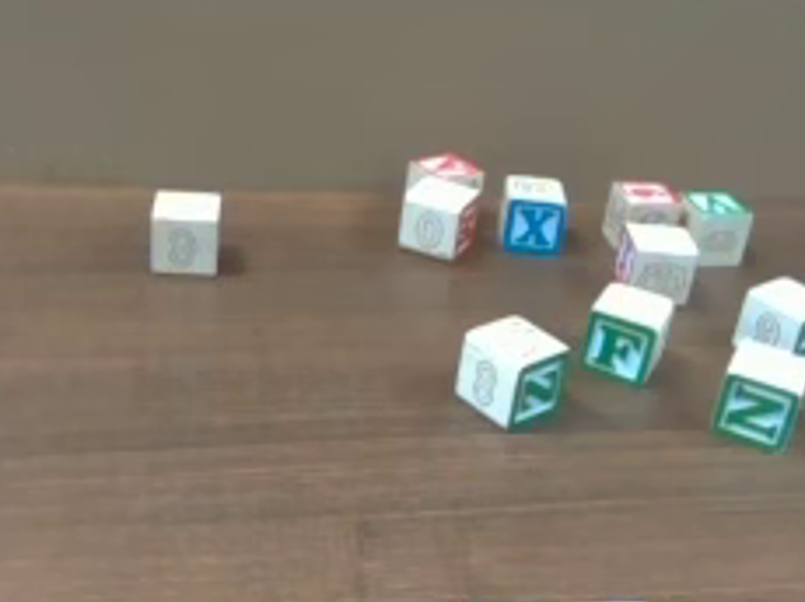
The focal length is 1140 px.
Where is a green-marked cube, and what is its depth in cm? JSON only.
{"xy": [631, 313], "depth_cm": 48.3}
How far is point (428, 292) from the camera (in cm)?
55.0
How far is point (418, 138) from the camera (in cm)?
64.1
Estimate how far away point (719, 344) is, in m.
0.528
